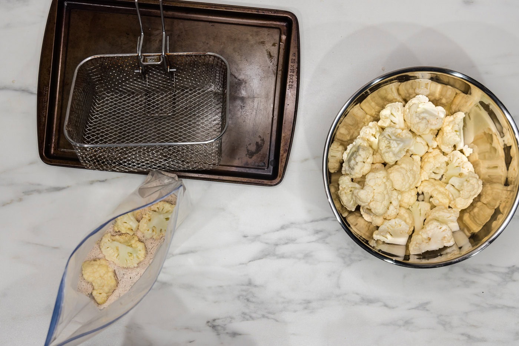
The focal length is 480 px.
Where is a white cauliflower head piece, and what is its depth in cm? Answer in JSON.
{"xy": [376, 192], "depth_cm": 59.2}
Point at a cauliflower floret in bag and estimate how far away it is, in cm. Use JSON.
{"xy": [123, 249], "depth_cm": 61.0}
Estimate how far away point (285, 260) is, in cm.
66.2
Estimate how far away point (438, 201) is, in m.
0.620
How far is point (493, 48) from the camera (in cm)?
67.2
